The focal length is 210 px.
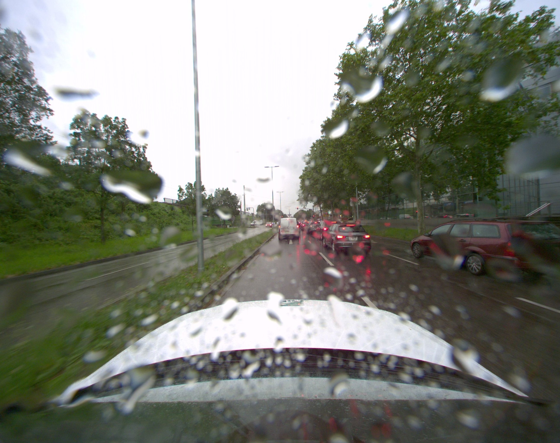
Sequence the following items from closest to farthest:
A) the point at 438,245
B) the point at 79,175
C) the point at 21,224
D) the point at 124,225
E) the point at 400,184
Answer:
the point at 438,245, the point at 79,175, the point at 21,224, the point at 124,225, the point at 400,184

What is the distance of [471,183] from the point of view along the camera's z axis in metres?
11.7

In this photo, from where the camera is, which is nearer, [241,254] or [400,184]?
[241,254]

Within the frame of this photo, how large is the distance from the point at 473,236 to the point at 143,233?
2733cm

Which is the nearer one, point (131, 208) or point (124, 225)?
point (124, 225)

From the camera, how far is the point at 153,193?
641 inches

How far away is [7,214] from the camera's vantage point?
49.3 ft

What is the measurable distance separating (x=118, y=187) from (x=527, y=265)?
71.0ft

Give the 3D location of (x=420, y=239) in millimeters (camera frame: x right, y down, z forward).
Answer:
(5267, 720, 8055)

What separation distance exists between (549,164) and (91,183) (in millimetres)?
53925

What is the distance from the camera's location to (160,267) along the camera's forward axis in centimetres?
808

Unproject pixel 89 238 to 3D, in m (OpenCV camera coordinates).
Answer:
(-16.04, 1.51, 17.25)

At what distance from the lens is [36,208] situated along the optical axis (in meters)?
17.8

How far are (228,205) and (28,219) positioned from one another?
3071 cm

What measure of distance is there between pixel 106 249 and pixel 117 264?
185 centimetres

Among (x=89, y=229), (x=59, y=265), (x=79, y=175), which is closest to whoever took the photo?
(x=59, y=265)

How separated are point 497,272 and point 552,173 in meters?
43.3

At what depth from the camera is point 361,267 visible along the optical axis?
905cm

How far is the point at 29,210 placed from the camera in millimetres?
16945

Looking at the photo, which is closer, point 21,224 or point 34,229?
point 34,229

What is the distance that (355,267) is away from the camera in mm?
9102

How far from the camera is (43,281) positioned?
8.48 metres

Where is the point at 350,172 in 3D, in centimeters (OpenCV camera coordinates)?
(584, -413, 1846)
